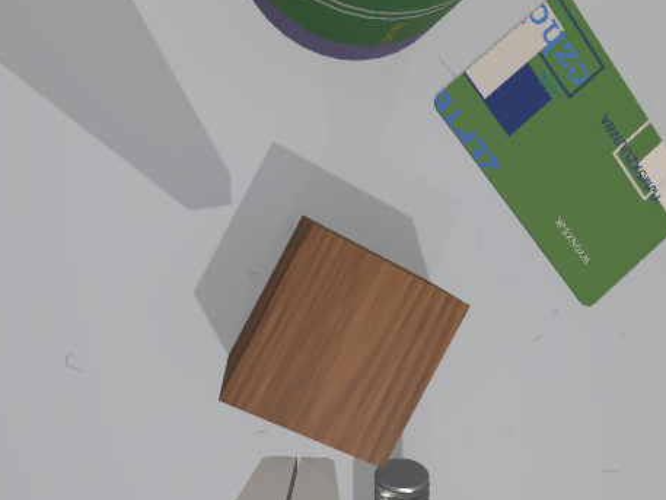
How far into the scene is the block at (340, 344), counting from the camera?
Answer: Around 115 millimeters.
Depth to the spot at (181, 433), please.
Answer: Around 143 millimeters.
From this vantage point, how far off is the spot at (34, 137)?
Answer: Around 128 millimeters.
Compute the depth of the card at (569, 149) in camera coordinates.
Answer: Around 147 millimeters.
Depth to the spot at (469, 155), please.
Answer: Around 144 millimeters.
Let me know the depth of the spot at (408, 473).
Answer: Around 138 millimeters.
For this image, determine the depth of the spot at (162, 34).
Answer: Around 128 millimeters.
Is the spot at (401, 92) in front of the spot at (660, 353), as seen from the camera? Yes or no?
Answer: Yes.
